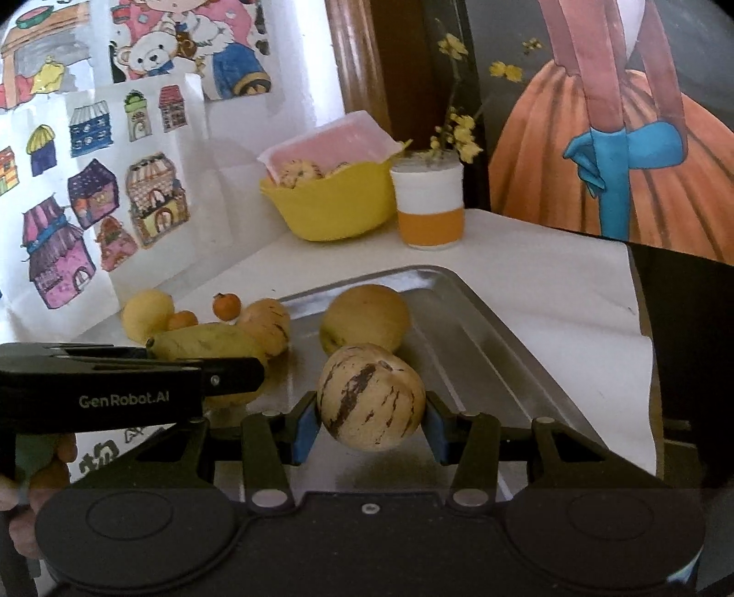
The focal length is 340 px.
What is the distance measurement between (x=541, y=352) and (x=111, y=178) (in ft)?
1.43

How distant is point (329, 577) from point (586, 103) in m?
0.70

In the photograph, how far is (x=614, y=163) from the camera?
1.530ft

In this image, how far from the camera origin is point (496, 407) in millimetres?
183

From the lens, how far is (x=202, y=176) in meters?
0.38

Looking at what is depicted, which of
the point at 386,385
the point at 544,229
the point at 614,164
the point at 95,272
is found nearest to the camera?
the point at 386,385

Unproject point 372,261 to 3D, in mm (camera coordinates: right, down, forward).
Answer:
(3, -61, 381)

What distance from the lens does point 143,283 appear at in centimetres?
33.5

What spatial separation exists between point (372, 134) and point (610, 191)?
0.46 meters

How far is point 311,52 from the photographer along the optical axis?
450 mm

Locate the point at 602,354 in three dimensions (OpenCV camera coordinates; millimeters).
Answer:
(158, 25, 194)

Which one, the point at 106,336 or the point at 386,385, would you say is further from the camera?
the point at 106,336

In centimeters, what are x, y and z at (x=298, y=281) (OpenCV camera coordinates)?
(-7.9, -3.9, 37.2)

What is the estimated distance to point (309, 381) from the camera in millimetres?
231

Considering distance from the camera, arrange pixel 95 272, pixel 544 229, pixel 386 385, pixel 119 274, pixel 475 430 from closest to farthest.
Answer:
pixel 475 430 → pixel 386 385 → pixel 95 272 → pixel 119 274 → pixel 544 229

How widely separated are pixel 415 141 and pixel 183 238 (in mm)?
413

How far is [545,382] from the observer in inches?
6.83

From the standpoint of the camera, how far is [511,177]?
0.61 meters

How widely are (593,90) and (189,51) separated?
25.49 inches

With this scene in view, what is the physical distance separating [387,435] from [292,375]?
138 mm

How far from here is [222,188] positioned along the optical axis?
1.355ft

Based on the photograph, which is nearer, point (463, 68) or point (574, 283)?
point (574, 283)

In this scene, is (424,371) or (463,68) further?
(463,68)
